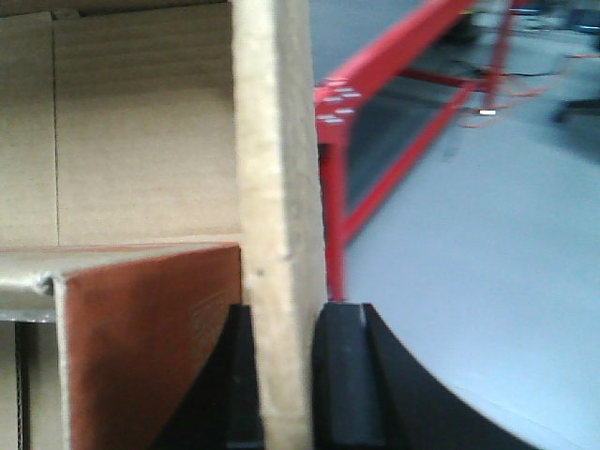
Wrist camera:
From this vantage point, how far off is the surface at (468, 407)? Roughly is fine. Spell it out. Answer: seven centimetres
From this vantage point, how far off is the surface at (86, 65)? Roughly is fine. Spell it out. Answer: twenty-eight centimetres
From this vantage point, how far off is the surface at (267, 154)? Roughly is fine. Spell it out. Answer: eight centimetres
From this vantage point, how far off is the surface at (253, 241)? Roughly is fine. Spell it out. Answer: eight centimetres
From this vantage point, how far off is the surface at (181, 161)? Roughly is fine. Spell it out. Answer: twenty-seven centimetres
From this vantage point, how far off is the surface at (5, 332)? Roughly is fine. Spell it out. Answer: twenty-seven centimetres
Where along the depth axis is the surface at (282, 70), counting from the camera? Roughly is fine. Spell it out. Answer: eight centimetres
